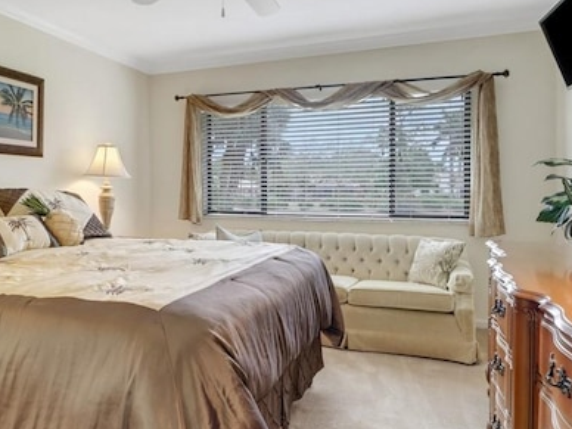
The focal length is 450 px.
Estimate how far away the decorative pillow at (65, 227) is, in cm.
303.9
